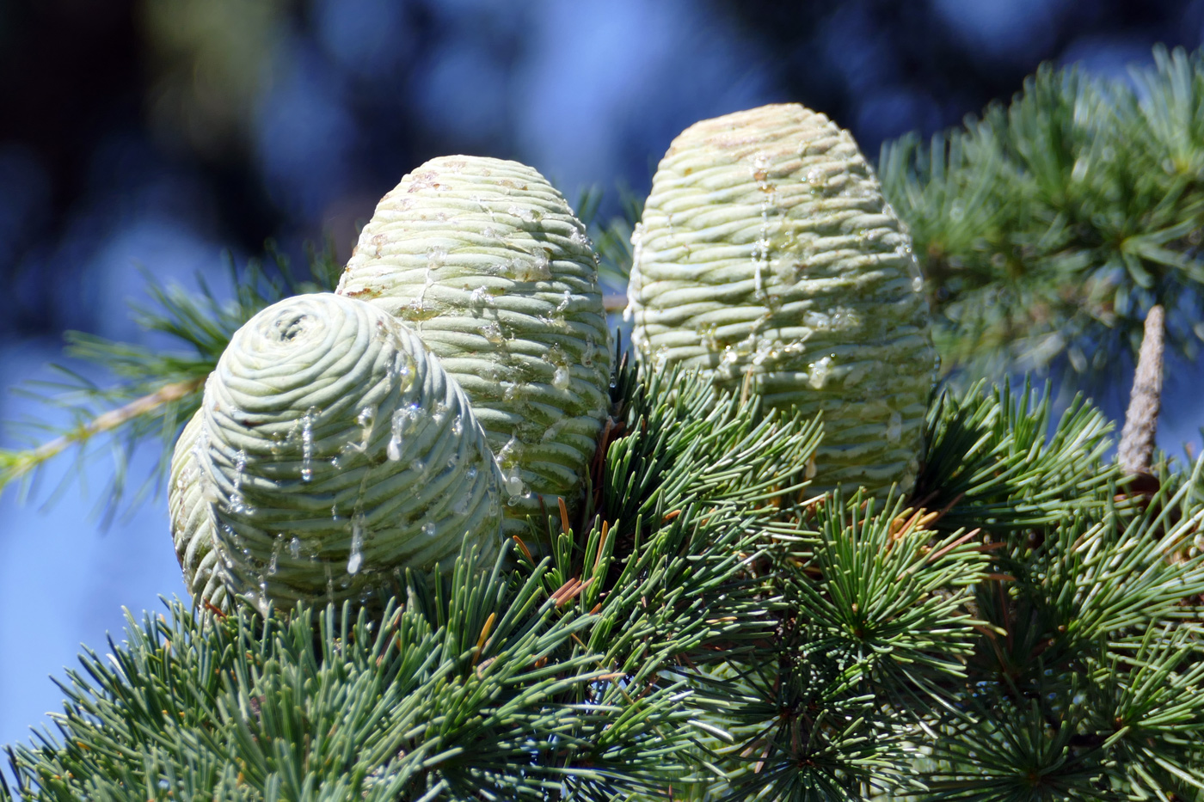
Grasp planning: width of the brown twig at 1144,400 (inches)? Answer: I'd estimate 0.3 in.
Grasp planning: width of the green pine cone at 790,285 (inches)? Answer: I'd estimate 2.1 in.
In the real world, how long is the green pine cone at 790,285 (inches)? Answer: Approximately 3.1 in.
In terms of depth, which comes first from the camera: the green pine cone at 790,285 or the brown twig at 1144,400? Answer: The green pine cone, it seems.
